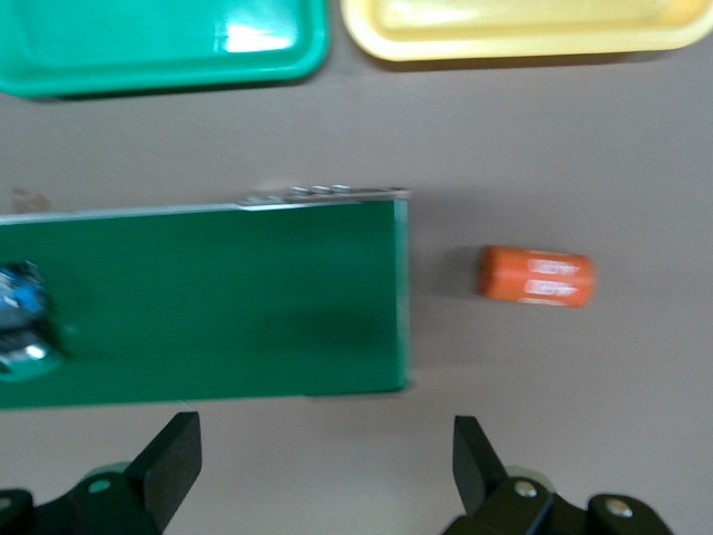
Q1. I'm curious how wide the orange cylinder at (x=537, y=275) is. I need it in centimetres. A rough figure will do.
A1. approximately 4 cm

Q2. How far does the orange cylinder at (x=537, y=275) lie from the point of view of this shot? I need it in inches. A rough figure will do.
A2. approximately 14 in

